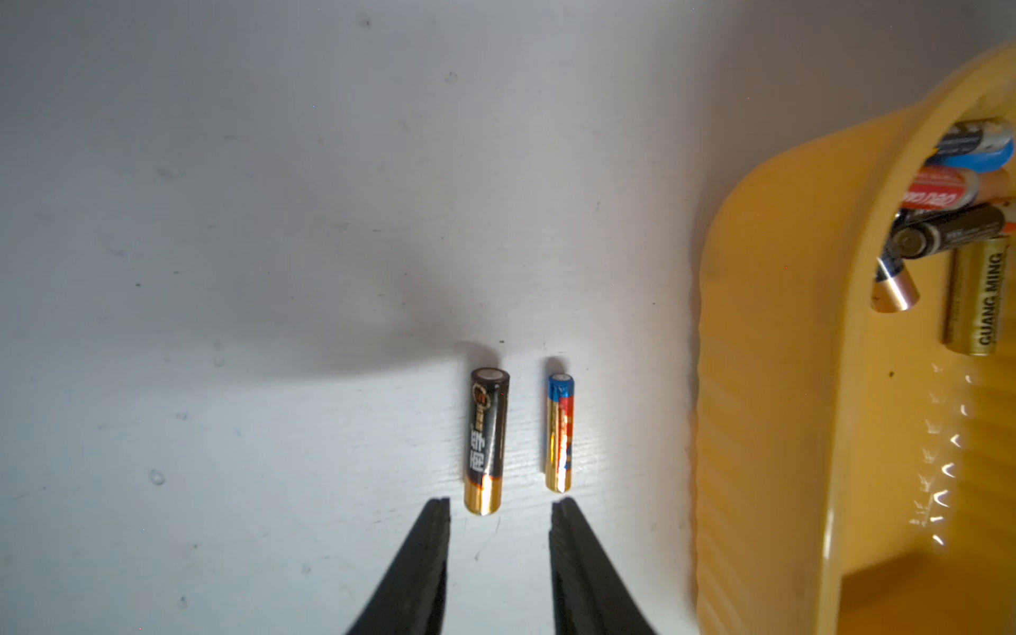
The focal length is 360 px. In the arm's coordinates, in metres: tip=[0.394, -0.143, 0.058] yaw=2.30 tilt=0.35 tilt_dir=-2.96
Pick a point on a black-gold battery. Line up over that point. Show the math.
Black-gold battery: pixel (487, 446)
Spot straight below the gripper: (488, 451)
Error right in the image ~ -0.001 m
Error up in the image ~ 0.002 m
Image right, in the arm's axes = (cos(yaw), sin(yaw)) = (cos(2.30), sin(2.30)) = (-0.666, 0.746)
Image up, in the arm's axes = (-sin(yaw), cos(yaw)) = (-0.746, -0.666)
Move = error right * image right + error up * image up = -0.001 * (-0.666, 0.746) + 0.002 * (-0.746, -0.666) = (-0.001, -0.002) m
Goal = tip + move = (0.394, -0.143) + (-0.001, -0.002) = (0.393, -0.145) m
Distance to move = sqrt((-0.001)**2 + (-0.002)**2) = 0.002 m
Already lined up (within 0.02 m)? 0.002 < 0.02, so yes
